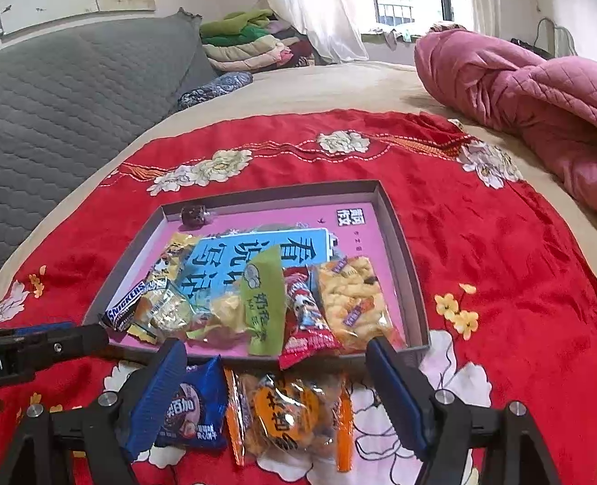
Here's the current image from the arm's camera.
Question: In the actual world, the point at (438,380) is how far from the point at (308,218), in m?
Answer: Roughly 0.229 m.

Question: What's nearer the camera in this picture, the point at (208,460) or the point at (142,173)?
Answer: The point at (208,460).

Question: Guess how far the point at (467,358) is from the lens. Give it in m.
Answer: Roughly 0.171 m.

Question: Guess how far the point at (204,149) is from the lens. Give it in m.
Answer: Roughly 0.562 m.

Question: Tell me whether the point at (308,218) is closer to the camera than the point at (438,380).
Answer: No.

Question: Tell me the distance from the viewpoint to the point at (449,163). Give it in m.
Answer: Roughly 0.395 m.

